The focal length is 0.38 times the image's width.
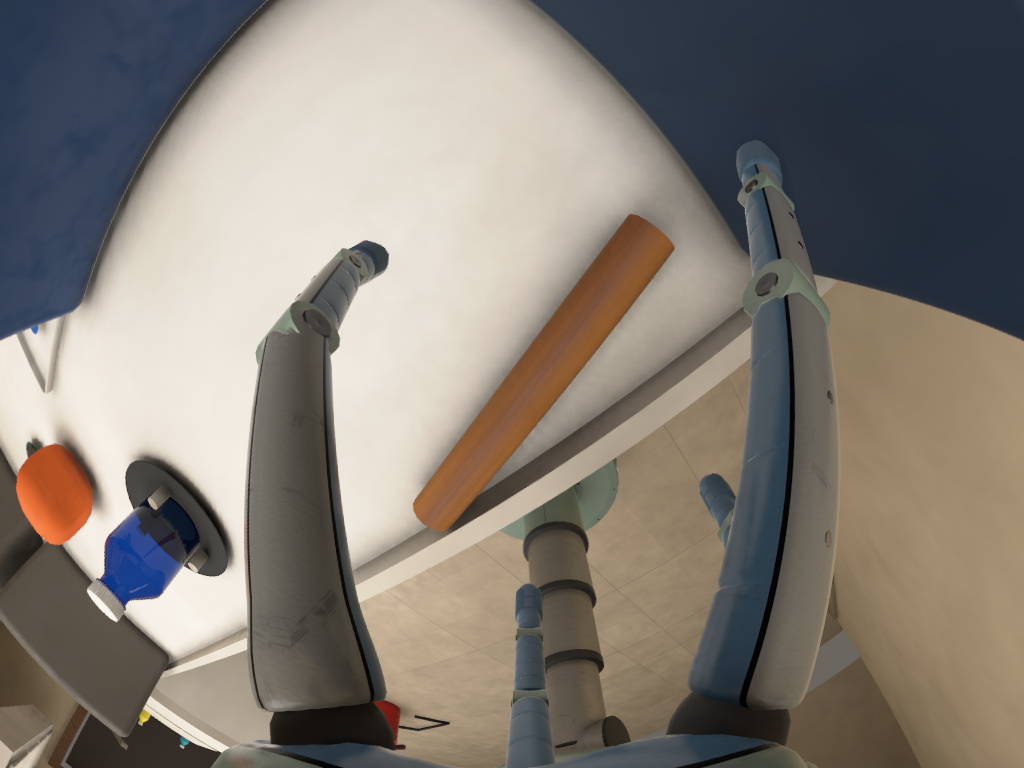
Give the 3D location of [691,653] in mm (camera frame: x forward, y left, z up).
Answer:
(1974, -1210, -1817)

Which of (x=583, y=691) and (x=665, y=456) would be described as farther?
(x=665, y=456)

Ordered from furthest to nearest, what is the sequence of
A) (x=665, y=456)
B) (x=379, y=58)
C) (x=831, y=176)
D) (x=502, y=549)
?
(x=502, y=549) > (x=665, y=456) > (x=379, y=58) > (x=831, y=176)

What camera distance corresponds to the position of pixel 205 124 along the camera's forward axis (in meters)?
0.192

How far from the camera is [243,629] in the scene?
0.417m

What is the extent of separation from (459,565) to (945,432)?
1750 millimetres

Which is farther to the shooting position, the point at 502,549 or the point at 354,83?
the point at 502,549

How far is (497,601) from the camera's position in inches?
65.95

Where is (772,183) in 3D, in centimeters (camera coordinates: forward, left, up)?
(7.9, -7.1, 5.4)

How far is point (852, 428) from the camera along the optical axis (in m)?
0.834

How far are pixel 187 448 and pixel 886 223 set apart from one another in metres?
0.534

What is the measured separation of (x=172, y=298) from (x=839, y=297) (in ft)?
3.562

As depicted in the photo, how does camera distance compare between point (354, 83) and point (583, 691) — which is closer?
point (354, 83)

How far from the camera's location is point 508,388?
0.245 meters

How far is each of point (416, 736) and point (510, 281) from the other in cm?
431.4

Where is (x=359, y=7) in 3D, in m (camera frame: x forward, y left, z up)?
(0.169, 0.110, 0.272)

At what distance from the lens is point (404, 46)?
18.5 cm

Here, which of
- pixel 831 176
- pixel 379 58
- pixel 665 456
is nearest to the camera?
pixel 831 176

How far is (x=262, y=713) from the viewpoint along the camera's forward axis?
3.453 feet

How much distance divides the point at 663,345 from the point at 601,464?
3.78 inches

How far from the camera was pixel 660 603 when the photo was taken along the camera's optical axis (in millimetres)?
1720

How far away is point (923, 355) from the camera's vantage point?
1.385 feet

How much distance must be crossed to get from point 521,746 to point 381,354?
24.6 cm
